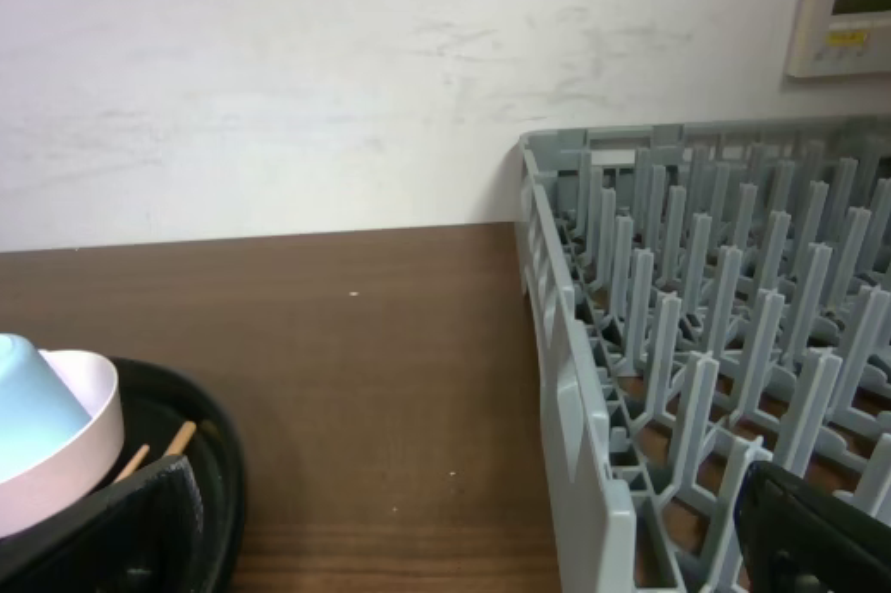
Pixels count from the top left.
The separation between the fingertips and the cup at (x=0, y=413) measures 30.4 centimetres.
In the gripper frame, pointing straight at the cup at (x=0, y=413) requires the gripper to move down.
